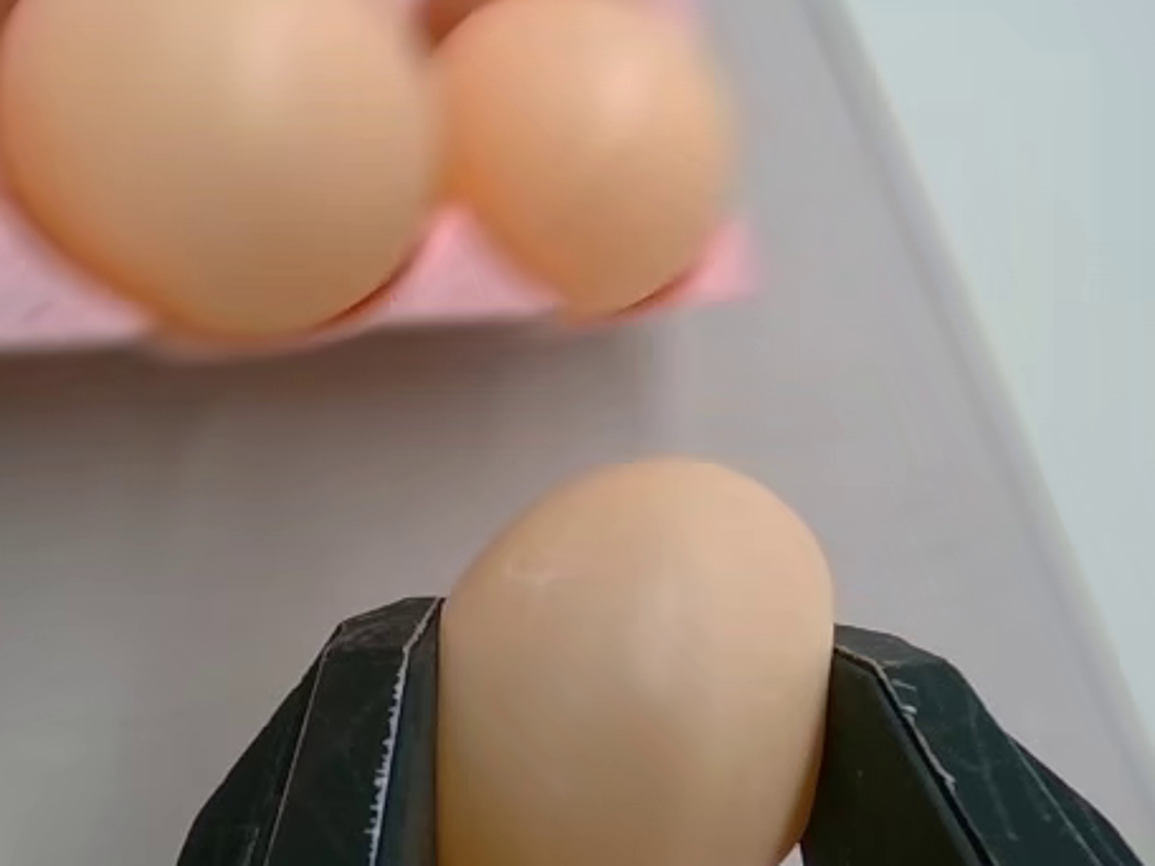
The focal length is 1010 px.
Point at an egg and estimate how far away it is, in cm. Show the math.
Location: (629, 697)
Edge pixels: (442, 705), (822, 716)
Size in pixels = √((822 − 442)² + (716 − 705)²) = 380 px
Actual size ≈ 3.1 cm
Depth = focal length × actual size / size in pixels = 1010 × 3.1 / 380 = 8.2 cm
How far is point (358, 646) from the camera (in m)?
0.081
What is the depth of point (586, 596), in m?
0.081
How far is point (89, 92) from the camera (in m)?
0.092
